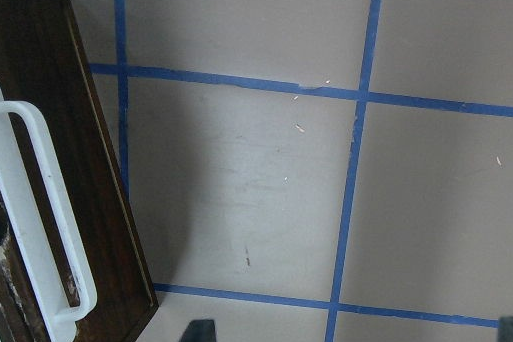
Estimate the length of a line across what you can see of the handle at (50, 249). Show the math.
Actual span ~ 17.9 cm
Edge pixels: (6, 101), (75, 331)
Span in pixels = sqrt((75 - 6)**2 + (331 - 101)**2) = 240 px
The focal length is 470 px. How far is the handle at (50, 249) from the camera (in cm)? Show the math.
Depth = focal length * actual span / span in pixels = 470 * 17.9 / 240 = 35.1 cm
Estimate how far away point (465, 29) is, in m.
0.436
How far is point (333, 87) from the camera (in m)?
0.457
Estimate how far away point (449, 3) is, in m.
0.429
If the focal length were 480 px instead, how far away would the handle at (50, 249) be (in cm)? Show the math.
Depth = focal length * actual span / span in pixels = 480 * 17.9 / 240 = 35.8 cm
